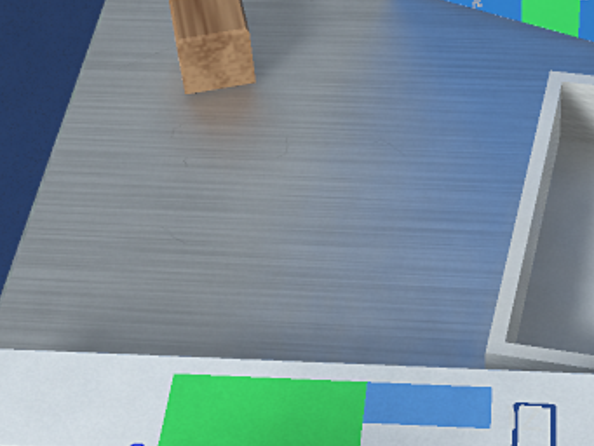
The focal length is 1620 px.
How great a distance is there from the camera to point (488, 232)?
0.465 m

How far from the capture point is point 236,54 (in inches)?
19.97

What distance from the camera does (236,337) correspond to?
44.5cm

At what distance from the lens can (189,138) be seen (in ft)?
1.648

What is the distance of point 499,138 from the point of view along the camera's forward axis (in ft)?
1.613

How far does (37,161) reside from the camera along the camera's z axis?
1629 millimetres

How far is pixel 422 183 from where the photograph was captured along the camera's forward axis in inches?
18.92

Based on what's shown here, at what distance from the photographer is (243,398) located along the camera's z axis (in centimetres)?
38.1

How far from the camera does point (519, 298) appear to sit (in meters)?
0.427
